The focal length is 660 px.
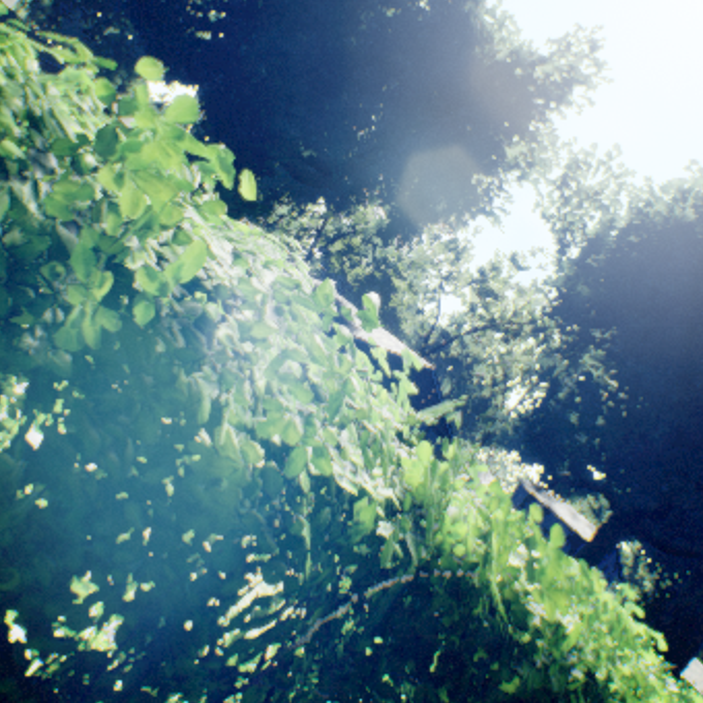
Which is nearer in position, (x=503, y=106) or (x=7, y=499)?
(x=7, y=499)

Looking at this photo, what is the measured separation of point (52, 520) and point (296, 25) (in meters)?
39.3

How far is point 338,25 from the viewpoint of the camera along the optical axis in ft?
111

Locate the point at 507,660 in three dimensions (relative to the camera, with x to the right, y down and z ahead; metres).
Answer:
(0.49, 0.94, 2.23)

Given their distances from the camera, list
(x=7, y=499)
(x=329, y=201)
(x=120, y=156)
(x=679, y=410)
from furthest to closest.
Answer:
1. (x=329, y=201)
2. (x=679, y=410)
3. (x=7, y=499)
4. (x=120, y=156)

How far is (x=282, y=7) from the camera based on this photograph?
3411 centimetres

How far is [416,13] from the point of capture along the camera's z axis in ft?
111

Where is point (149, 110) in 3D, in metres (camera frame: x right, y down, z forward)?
(-0.38, -0.46, 1.21)

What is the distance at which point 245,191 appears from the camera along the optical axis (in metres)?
1.23

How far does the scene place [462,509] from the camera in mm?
2346

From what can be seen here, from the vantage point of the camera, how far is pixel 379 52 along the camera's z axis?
34.7 m

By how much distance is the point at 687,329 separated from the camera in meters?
23.0

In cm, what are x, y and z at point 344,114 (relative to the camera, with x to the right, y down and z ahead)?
(-38, -1365, 3618)

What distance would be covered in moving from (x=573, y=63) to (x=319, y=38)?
14266mm

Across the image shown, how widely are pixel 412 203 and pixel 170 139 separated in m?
42.1

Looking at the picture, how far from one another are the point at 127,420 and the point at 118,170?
1.59 ft

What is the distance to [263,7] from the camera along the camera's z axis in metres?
36.3

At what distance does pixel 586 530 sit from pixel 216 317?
79.9 m

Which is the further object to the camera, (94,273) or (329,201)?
(329,201)

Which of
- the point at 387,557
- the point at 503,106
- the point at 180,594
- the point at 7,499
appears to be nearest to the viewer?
the point at 7,499

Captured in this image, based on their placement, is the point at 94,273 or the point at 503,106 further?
the point at 503,106

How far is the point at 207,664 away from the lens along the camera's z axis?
1627 millimetres

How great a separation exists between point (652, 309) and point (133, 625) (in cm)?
2487
